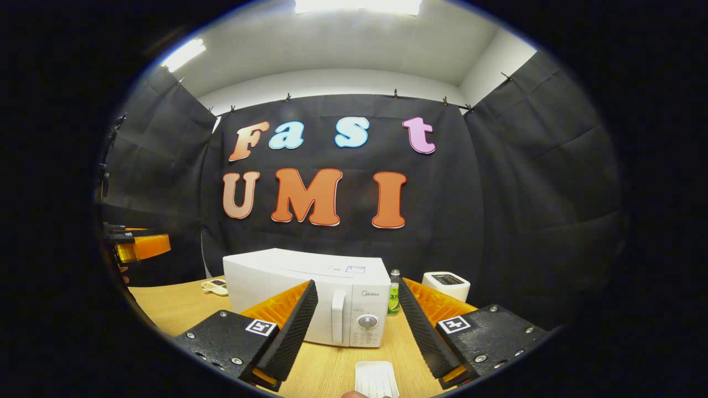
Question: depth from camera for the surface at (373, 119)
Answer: 102.6 cm

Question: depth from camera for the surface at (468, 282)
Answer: 42.1 cm

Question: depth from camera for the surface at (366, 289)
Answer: 30.2 cm

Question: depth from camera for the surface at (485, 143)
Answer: 86.7 cm

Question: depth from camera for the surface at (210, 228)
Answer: 76.5 cm

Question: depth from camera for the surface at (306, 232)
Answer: 86.3 cm

